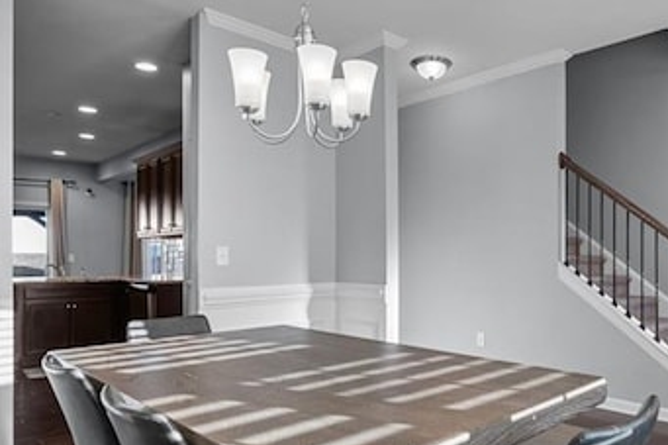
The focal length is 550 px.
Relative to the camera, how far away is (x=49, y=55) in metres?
4.92

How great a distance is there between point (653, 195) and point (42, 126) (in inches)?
272

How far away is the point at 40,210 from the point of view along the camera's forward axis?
385 inches

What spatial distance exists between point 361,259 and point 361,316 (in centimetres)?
42

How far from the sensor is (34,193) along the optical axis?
377 inches

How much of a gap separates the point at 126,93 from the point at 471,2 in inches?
146

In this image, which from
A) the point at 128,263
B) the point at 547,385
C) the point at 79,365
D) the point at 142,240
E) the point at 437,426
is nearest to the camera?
the point at 437,426

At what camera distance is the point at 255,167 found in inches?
159

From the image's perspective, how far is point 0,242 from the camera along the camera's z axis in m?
3.17

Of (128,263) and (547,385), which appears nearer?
(547,385)

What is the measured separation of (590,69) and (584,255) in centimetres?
185

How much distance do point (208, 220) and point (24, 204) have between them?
6913 mm

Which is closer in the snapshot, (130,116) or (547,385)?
(547,385)

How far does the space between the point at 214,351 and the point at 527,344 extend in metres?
2.87

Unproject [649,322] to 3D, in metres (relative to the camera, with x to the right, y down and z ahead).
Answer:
(2.55, 0.81, 4.03)

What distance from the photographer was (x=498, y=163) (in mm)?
4644

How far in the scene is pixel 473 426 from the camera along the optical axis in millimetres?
1231

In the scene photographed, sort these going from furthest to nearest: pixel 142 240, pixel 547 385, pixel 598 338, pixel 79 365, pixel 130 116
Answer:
1. pixel 142 240
2. pixel 130 116
3. pixel 598 338
4. pixel 79 365
5. pixel 547 385

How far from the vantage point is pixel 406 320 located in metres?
5.41

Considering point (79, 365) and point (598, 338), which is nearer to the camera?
point (79, 365)

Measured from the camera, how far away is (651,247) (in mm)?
4580

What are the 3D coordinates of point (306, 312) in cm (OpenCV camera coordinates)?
(-17, 68, 421)

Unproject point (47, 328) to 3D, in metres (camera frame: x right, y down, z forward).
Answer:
(-2.81, 1.10, 6.24)
